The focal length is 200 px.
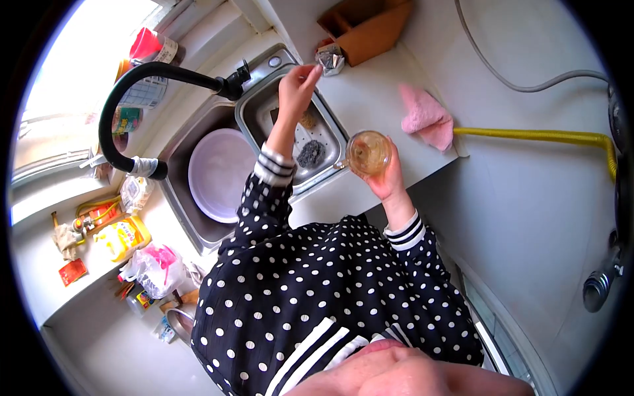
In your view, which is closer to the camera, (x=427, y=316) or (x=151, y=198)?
(x=427, y=316)

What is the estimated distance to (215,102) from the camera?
1.644 feet

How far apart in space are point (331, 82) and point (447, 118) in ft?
0.948

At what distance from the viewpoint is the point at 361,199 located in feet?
1.613

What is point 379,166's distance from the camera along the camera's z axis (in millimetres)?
382

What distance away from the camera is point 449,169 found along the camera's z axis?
1.646 feet

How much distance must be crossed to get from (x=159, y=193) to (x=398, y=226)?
30.38 inches

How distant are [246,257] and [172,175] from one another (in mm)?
647

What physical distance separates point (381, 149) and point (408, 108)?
0.125m

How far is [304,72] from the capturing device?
1.052 feet

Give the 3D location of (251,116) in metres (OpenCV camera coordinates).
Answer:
(-0.210, -0.260, 0.550)

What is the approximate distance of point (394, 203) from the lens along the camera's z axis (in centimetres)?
36.8

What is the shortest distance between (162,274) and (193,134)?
501 mm

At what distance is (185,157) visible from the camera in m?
0.626

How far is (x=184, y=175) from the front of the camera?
643 millimetres

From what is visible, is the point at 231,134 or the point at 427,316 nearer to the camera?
the point at 427,316

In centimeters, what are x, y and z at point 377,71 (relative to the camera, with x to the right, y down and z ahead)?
(13.7, -31.7, 40.3)

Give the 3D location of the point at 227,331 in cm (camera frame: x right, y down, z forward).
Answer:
(-9.0, 12.6, 15.2)

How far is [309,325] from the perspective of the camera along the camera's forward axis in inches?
7.17

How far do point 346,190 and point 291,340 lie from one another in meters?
0.373
